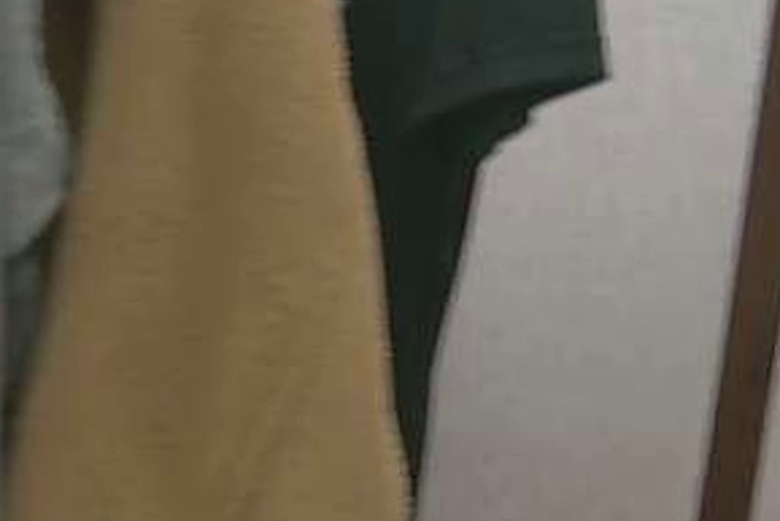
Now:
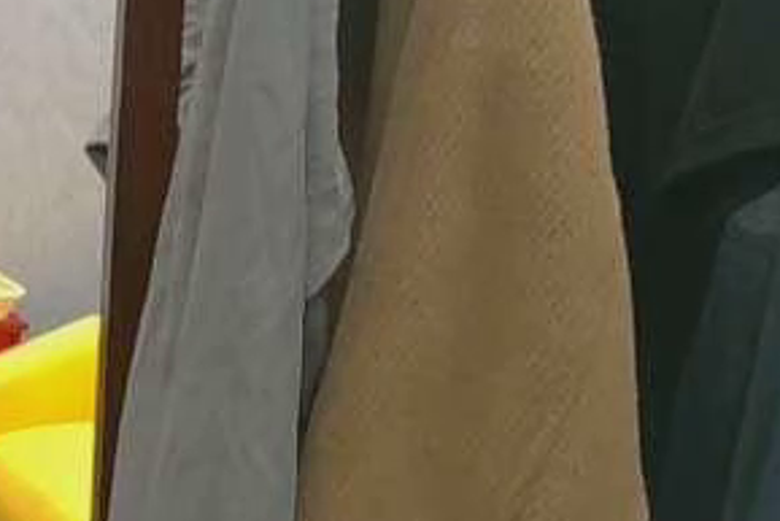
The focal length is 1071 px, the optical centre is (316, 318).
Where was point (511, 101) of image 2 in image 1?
[229, 25]
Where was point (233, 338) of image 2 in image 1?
out of view
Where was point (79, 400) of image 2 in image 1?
out of view
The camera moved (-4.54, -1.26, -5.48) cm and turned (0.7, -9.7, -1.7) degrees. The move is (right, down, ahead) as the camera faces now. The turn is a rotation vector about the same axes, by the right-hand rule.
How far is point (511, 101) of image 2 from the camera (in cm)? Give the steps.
In image 1: (229, 25)
Lens distortion: small
Corrected for the turn = (229, 25) rotated by (-0.7, 9.7, 1.7) degrees = (419, 39)
Shift in x = 419 - 511 = -92 px
Pixels from centre = 419 - 316 = 103 px
Depth = (focal length × move right - pixels from centre × move ahead) / shift = (1071 × (-4.54) - 103 × (-5.48)) / (-92) = (-4862.34 - (-564.44)) / (-92) = -4297.9 / (-92) = 46.7 cm
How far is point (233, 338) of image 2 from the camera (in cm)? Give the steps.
In image 1: out of view, so can't triangulate
Depth by eye ≈ 49.0 cm
